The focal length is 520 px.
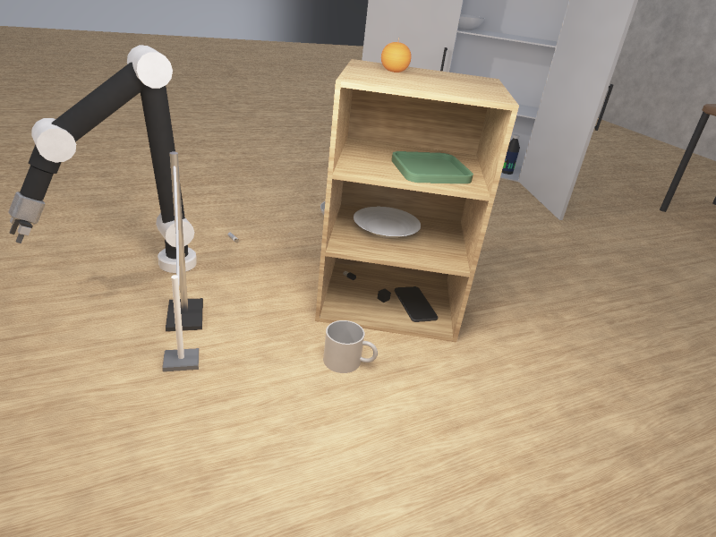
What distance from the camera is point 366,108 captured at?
4.319 feet

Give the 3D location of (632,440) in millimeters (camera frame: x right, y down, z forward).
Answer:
(572, 359, 1078)

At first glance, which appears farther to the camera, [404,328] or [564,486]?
[404,328]

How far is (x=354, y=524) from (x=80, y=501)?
442 millimetres

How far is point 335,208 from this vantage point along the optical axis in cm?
129.5

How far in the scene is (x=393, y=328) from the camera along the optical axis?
51.36 inches

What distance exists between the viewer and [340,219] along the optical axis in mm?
1368

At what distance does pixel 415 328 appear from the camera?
1.312 m

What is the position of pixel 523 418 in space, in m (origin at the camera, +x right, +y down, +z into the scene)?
(0.351, 0.319, 1.098)

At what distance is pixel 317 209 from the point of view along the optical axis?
1.891 metres

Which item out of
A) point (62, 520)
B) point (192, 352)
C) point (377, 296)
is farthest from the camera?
point (377, 296)

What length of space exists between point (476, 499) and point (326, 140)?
6.695 feet

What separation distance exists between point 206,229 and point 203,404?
0.768 metres

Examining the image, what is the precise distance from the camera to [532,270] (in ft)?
5.485

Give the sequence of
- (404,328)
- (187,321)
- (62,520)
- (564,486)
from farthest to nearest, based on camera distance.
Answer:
(404,328) → (187,321) → (564,486) → (62,520)

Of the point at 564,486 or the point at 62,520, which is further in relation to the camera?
the point at 564,486

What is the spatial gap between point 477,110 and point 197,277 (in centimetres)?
86.1

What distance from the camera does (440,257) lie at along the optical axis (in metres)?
1.249

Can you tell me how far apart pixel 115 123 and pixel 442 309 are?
193.4 cm

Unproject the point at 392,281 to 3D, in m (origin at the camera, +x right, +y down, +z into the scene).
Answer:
(0.100, 0.038, 1.498)

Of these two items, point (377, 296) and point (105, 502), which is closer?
point (105, 502)

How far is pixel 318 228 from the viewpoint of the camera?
1.760 metres

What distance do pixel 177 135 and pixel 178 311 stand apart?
64.08 inches
